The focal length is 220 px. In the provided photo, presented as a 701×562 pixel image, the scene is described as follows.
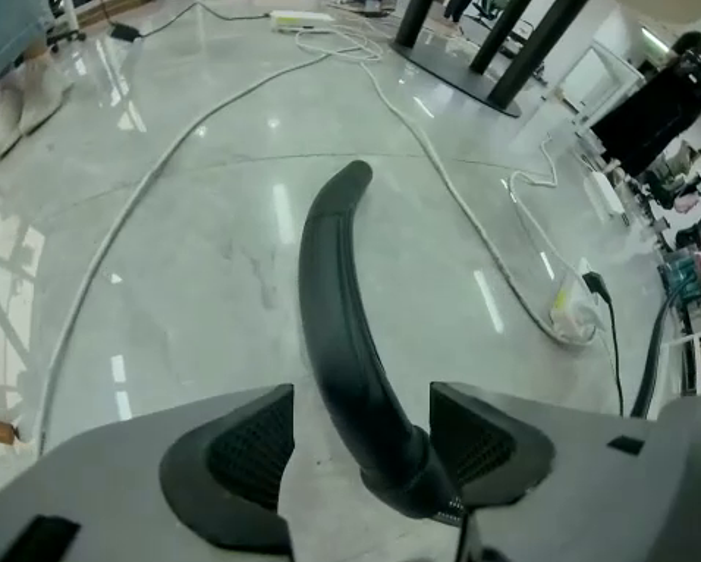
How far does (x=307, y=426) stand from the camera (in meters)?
0.152

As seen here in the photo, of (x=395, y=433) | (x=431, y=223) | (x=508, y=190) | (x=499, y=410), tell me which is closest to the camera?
(x=499, y=410)

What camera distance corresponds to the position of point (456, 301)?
21.8 centimetres

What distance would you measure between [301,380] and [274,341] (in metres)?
0.037

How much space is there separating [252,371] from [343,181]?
6.66 inches

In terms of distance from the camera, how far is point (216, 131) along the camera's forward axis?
236 millimetres

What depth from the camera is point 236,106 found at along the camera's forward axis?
261 mm

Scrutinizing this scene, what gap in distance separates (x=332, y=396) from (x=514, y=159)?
577 millimetres

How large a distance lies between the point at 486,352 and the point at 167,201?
1.217 ft

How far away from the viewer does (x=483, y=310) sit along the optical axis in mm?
221

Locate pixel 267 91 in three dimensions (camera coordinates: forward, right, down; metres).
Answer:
(0.288, -0.142, -0.311)

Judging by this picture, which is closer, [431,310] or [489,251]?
[431,310]

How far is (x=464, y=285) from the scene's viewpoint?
0.746ft

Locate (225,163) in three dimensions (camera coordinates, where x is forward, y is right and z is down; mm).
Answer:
(220, -146, -134)

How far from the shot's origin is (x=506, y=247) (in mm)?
268

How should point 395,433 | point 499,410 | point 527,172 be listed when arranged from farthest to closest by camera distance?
point 527,172 → point 395,433 → point 499,410

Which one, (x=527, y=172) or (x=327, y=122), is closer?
(x=327, y=122)

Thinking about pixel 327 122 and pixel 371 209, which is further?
pixel 327 122

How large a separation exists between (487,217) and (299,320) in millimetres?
287

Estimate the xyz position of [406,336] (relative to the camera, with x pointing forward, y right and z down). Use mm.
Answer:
(193, 51, 51)

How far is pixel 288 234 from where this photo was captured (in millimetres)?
205

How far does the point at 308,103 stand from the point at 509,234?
14.64 inches

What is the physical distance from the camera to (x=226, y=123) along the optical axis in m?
0.244
